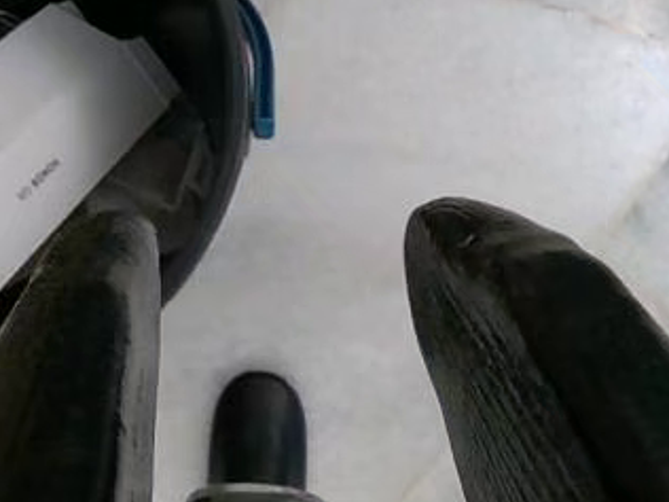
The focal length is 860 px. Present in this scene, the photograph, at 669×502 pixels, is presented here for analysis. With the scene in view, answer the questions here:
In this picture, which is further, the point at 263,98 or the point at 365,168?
the point at 365,168

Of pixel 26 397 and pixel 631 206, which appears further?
pixel 631 206

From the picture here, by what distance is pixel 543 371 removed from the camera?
6.8 cm

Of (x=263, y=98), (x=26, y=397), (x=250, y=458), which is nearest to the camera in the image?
(x=26, y=397)

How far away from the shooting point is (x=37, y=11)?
0.570 meters

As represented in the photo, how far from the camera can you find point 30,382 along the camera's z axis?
60mm

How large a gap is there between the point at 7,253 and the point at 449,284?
0.439m

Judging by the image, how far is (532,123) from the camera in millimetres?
700

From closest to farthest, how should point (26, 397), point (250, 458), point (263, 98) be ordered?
point (26, 397) → point (263, 98) → point (250, 458)

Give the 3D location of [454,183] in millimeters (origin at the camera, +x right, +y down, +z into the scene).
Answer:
(90, -54, 692)

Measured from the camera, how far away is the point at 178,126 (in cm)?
59.0

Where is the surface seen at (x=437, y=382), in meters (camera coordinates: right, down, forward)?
(0.011, 0.014, 0.099)

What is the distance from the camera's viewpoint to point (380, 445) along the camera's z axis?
680mm

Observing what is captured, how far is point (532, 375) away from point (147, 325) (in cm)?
3.2

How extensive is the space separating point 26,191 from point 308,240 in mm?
246

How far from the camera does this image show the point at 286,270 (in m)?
0.674

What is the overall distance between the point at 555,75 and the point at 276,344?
303mm

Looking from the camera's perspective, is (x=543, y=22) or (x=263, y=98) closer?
(x=263, y=98)

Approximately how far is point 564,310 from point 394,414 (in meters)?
0.623

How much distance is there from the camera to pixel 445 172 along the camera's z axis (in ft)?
2.266

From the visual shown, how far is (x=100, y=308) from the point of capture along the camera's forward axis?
68mm

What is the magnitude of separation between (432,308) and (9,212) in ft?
1.427

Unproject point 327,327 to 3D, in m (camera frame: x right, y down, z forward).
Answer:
(-0.008, 0.058, 0.677)
